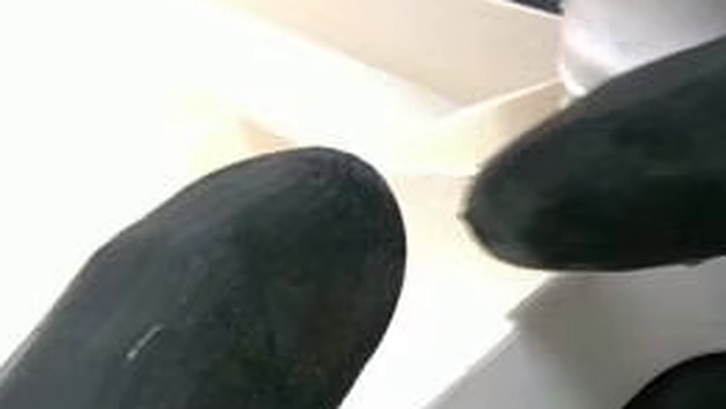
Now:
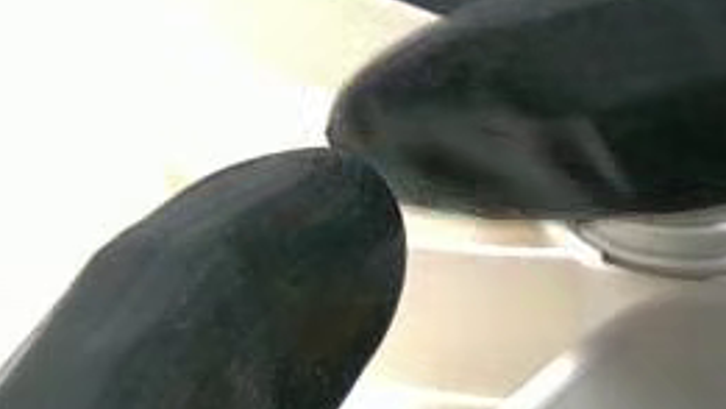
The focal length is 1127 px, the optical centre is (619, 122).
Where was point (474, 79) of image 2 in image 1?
moved
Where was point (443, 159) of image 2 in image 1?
moved
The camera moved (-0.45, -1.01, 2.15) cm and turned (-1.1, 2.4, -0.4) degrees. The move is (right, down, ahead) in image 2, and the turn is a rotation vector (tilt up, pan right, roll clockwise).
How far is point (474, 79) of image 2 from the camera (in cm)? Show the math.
Same point in image 1: it moved, so can't triangulate
Depth by eye ≈ 11.5 cm
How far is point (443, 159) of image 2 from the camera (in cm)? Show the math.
Same point in image 1: it moved, so can't triangulate
Depth by eye ≈ 12.5 cm
